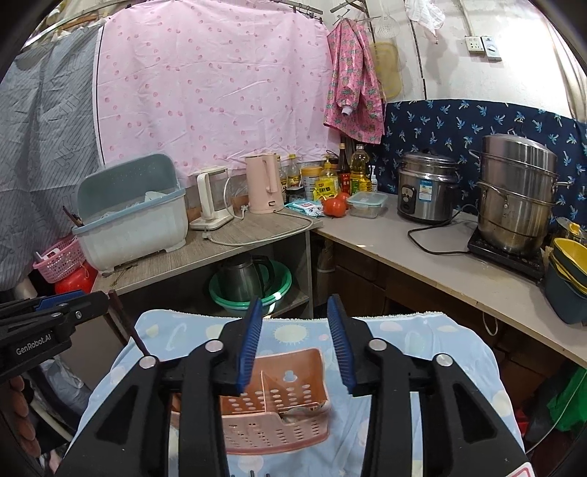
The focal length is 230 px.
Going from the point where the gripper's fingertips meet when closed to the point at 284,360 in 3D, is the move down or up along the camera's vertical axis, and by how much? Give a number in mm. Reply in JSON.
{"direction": "down", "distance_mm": 76}

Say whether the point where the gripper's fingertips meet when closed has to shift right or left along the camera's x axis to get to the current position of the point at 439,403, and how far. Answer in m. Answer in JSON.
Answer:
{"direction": "right", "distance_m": 0.044}

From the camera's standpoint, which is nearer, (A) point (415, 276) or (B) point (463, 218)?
(A) point (415, 276)

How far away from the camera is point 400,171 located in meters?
0.78

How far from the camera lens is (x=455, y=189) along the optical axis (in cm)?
66.9

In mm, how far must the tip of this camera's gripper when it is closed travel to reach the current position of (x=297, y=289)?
869

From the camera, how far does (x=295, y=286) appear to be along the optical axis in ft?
3.24

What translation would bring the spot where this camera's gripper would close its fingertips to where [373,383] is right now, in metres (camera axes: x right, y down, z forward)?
(0.025, 0.009, -0.067)

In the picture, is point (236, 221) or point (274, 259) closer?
point (236, 221)

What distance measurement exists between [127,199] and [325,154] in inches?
39.11

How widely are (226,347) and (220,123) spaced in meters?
0.97

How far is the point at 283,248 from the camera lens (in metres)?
0.97

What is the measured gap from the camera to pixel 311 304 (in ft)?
3.25

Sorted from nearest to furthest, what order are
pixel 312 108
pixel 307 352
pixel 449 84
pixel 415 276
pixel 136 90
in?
1. pixel 307 352
2. pixel 415 276
3. pixel 136 90
4. pixel 449 84
5. pixel 312 108

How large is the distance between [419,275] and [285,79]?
105.3cm

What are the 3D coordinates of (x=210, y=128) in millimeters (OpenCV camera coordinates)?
(-349, -490, 804)

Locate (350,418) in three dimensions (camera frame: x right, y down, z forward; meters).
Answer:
(0.076, 0.235, 0.241)

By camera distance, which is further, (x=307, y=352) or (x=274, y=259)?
(x=274, y=259)

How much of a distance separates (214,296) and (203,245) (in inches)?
8.85

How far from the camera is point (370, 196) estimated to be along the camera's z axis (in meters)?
0.91

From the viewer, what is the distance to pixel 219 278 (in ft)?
2.98

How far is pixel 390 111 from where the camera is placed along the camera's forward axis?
37.58 inches

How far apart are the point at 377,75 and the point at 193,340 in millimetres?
1425

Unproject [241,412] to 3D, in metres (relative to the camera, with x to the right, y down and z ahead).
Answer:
(-0.071, 0.218, 0.236)

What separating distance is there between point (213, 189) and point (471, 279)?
866 mm

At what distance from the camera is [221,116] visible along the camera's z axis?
0.81m

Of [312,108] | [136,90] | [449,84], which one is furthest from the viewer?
[312,108]
